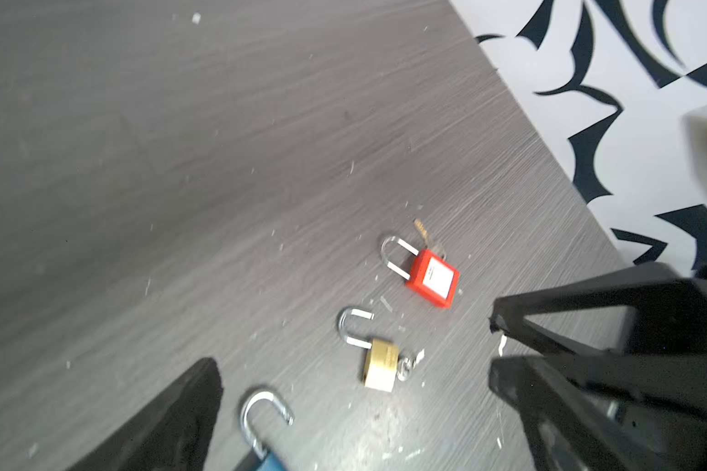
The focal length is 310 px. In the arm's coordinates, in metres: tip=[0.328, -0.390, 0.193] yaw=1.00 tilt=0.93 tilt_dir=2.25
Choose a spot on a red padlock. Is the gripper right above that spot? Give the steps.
Red padlock: at (432, 279)
Going straight down, the gripper lands at: (272, 356)
Gap right in the picture: about 0.145 m
Gap up in the picture: about 0.063 m
Picture right, in the arm's axes = (cos(yaw), sin(yaw)) = (cos(1.00), sin(1.00)) = (0.540, 0.841)
Picture up, in the arm's axes = (-sin(yaw), cos(yaw)) = (-0.841, 0.540)
Move = gap right * picture right + gap up * picture up = 0.145 * (0.540, 0.841) + 0.063 * (-0.841, 0.540) = (0.025, 0.156) m
Goal = tip + move = (0.328, -0.390) + (0.025, 0.156) = (0.353, -0.234) m
Length of the move = sqrt(0.025^2 + 0.156^2) = 0.158 m
Lined up (within 0.02 m)? 0.158 >= 0.02, so no
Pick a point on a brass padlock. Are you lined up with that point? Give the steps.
Brass padlock: at (383, 367)
Going straight down, the gripper lands at: (272, 356)
Gap right in the picture: about 0.094 m
Gap up in the picture: about -0.010 m
Picture right, in the arm's axes = (cos(yaw), sin(yaw)) = (cos(1.00), sin(1.00)) = (0.540, 0.841)
Picture up, in the arm's axes = (-sin(yaw), cos(yaw)) = (-0.841, 0.540)
Move = gap right * picture right + gap up * picture up = 0.094 * (0.540, 0.841) + (-0.010) * (-0.841, 0.540) = (0.059, 0.074) m
Goal = tip + move = (0.328, -0.390) + (0.059, 0.074) = (0.387, -0.316) m
Length of the move = sqrt(0.059^2 + 0.074^2) = 0.095 m
Lined up (within 0.02 m)? 0.095 >= 0.02, so no
